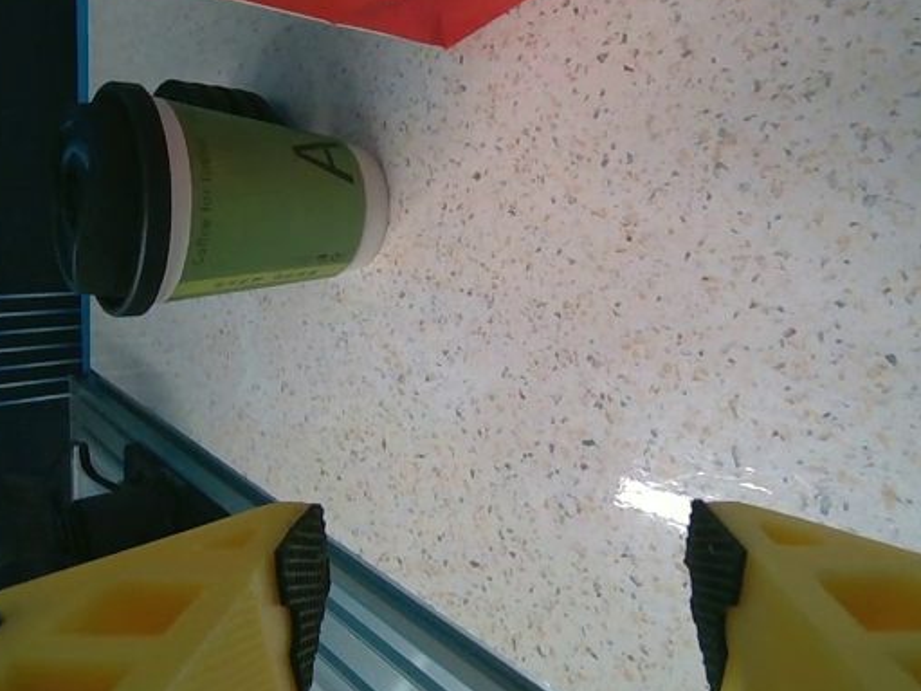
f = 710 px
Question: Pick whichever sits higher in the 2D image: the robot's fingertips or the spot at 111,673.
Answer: the robot's fingertips

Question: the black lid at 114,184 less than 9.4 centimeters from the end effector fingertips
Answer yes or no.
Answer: no

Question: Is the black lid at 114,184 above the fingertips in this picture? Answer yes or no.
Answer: yes

